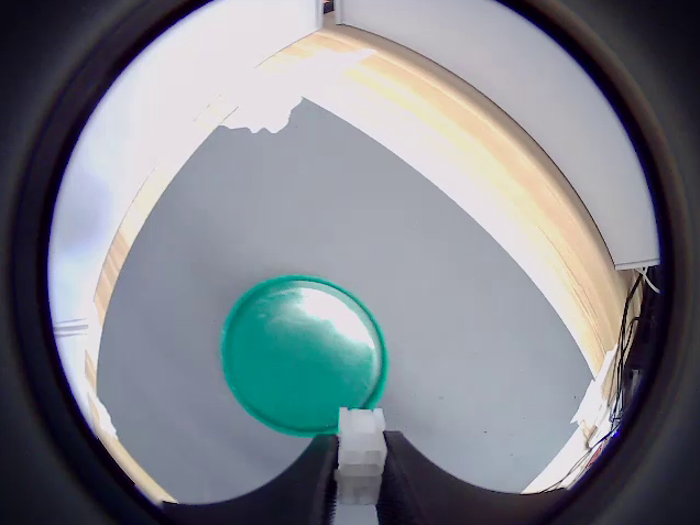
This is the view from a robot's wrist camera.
Q1. How far does the camera sit from the surface at (143, 127)?
A1. 16.7 cm.

Q2. Depth reading at the surface at (419, 140)?
A2. 16.6 cm.

Q3. the camera and the surface at (157, 255) less than 10 cm apart?
A3. No.

Q4. Could you estimate how far the surface at (352, 50) is from the camera?
A4. 17.5 cm.

Q5. Find the depth of the surface at (375, 91).
A5. 17.0 cm.

Q6. Range to the surface at (449, 61)?
A6. 16.1 cm.

